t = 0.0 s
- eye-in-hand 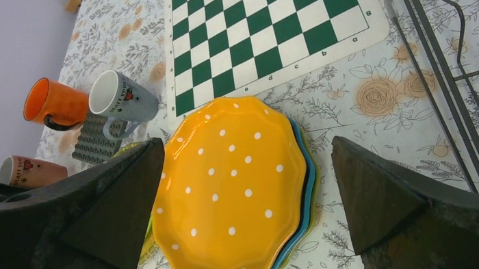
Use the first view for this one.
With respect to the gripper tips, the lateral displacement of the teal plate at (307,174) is 0.05 m right.
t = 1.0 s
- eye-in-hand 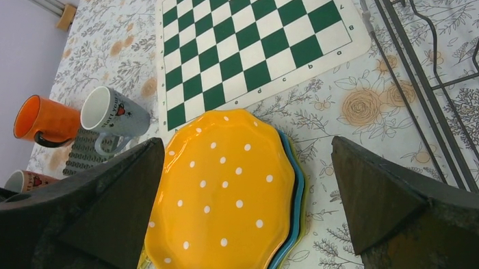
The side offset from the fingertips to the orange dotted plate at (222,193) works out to 0.03 m left.
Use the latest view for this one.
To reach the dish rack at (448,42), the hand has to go right.
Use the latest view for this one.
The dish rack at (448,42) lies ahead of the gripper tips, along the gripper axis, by 0.16 m.
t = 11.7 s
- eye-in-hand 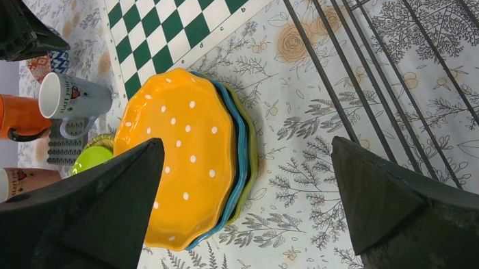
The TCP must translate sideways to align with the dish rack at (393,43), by 0.13 m right.
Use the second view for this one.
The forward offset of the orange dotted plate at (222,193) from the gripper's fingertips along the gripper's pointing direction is 0.05 m.
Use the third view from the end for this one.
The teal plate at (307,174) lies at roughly 0.27 m from the camera.
